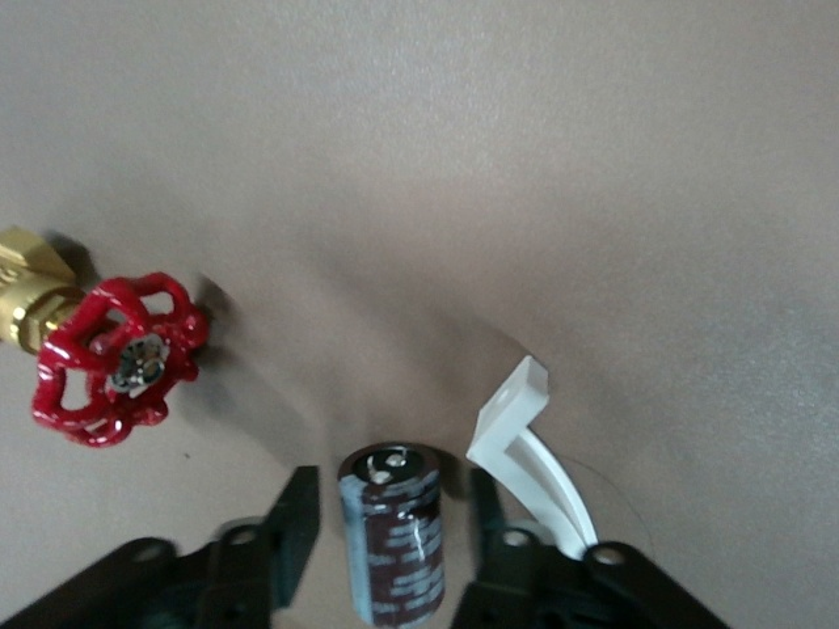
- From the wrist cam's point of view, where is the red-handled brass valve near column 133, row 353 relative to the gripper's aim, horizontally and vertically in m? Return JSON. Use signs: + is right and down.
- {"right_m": -0.067, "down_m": -0.056}
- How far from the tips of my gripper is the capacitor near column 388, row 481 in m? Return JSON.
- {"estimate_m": 0.030}
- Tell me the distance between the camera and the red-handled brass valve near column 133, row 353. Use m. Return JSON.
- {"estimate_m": 0.135}
